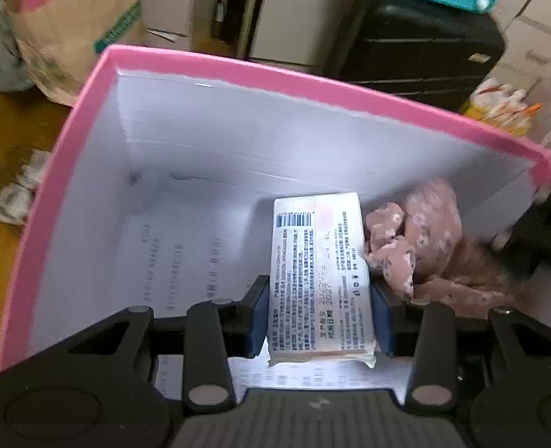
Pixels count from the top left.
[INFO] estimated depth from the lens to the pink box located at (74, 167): 113 millimetres
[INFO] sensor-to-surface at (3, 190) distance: 763 millimetres
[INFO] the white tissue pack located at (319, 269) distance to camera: 152 millimetres
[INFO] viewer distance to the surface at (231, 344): 103 millimetres
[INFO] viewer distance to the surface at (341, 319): 138 millimetres
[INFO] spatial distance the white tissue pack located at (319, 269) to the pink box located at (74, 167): 100 millimetres
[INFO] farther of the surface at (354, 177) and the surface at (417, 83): The surface at (417, 83)
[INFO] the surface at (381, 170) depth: 172 millimetres
